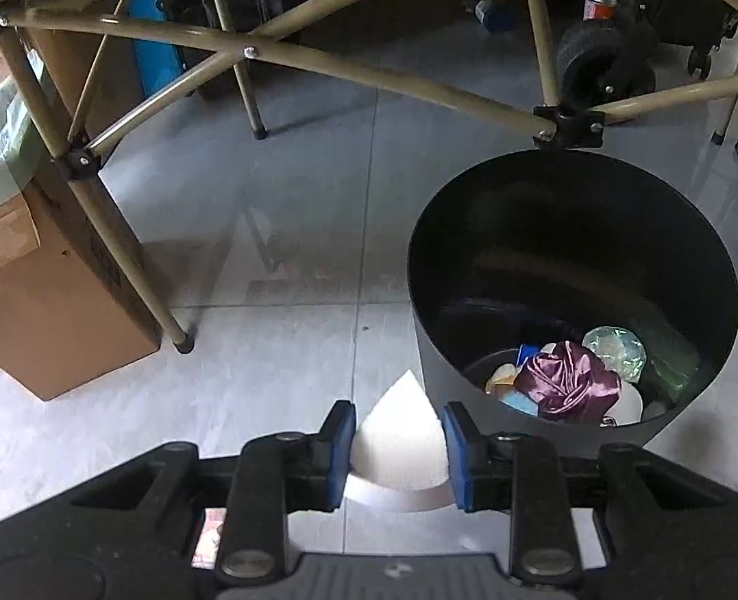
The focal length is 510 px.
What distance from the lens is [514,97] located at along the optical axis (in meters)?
0.844

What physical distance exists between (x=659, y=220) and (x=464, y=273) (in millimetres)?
164

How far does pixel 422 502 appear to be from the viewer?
0.395ft

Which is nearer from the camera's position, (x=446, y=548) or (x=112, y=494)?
(x=112, y=494)

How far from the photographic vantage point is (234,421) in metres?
0.563

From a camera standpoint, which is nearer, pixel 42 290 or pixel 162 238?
pixel 42 290

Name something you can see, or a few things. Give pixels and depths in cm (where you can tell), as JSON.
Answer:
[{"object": "crumpled maroon wrapper", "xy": [568, 382]}, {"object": "cardboard box", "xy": [27, 302], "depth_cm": 47.5}, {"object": "black bin", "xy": [575, 187], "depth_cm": 36.8}]

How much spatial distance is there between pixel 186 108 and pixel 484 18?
670 mm

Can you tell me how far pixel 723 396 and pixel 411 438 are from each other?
539mm

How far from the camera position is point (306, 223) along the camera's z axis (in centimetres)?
72.5

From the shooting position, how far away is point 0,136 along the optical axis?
0.351 meters

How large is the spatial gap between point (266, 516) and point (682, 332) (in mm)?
376

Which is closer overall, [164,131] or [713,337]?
[713,337]

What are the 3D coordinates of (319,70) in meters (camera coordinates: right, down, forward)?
(-0.032, -0.139, 0.289)

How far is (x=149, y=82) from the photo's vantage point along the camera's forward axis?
97.5cm

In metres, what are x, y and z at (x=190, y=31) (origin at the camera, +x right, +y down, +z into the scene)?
(-0.113, -0.165, 0.272)

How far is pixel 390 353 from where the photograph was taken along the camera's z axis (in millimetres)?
587

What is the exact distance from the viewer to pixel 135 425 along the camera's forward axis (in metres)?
0.573
